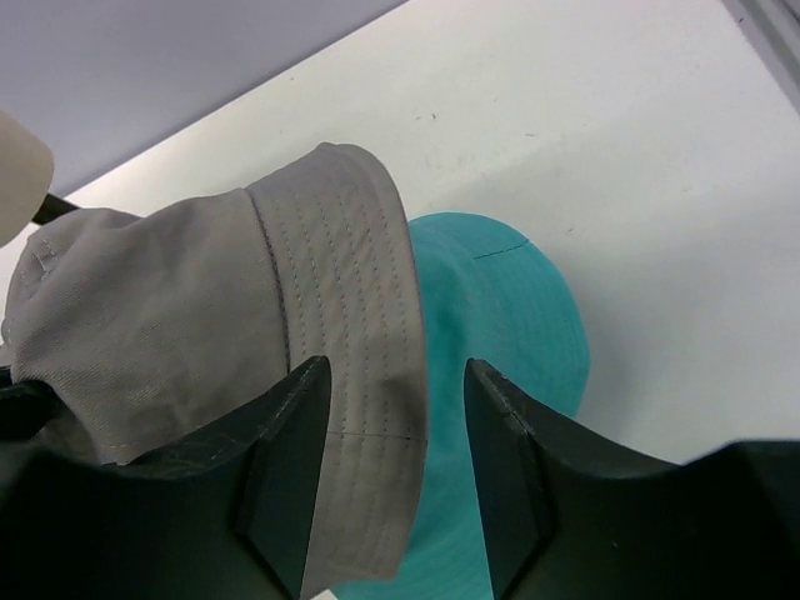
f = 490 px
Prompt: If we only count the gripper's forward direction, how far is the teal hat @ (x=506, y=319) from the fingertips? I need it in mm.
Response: 70 millimetres.

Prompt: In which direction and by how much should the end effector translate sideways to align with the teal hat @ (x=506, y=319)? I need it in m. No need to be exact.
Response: Right by 0.06 metres.

